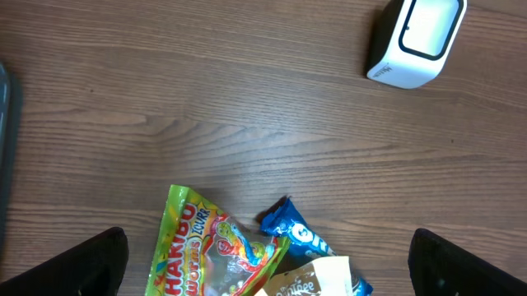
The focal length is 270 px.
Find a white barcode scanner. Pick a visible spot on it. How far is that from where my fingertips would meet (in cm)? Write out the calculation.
Where the fingertips would meet: pixel (262, 243), depth ≈ 9.5 cm
White barcode scanner: pixel (417, 24), depth ≈ 34.9 cm
Forward = object depth − fingertip depth = 34.9 − 9.5 = 25.4 cm
Right of the fingertips ≈ 20.2 cm
Down from the fingertips ≈ -19.8 cm
Total distance = √(forward² + right² + down²) = √(25.4² + 20.2² + (-19.8)²) = 38.0 cm
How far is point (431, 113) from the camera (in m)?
0.435
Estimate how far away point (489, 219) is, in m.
0.447
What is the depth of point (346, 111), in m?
0.407
